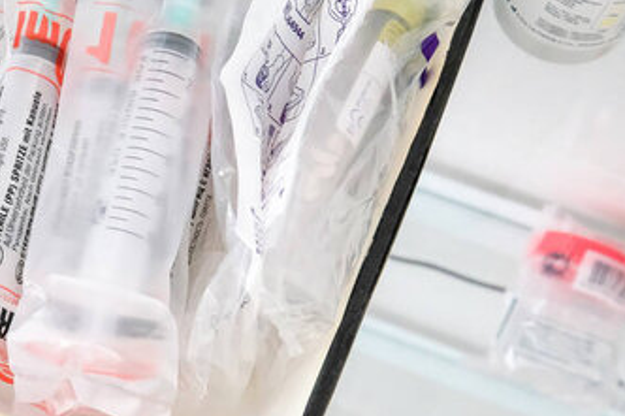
I want to know how far the spot at (153, 381) is from the camera. Answer in cm. Say it as you would aloud.

forty-nine centimetres

I want to know how far the syringe barrel seen at (147, 164) is from the camera. Answer in cm. Say it as you would aloud.

fifty-one centimetres

I want to know how far the plastic syringe seen at (144, 198) is from the camera. Answer in cm. Say it as you would aloud.

fifty-one centimetres

I want to know how far the spot at (479, 415) is from the camera. Answer in cm. Say it as you would aloud.

sixty-two centimetres

I want to know how far the spot at (349, 168) is from the camera. Answer in cm. Say it as you would aloud.

fifty-one centimetres

I want to know how far the spot at (388, 305) is from the camera. Answer in cm. Say it as you would aloud.

sixty-three centimetres

Find the distance between the syringe barrel seen at (147, 164) and the spot at (349, 168). Answer in cm. Say it as you would aloud.

six centimetres

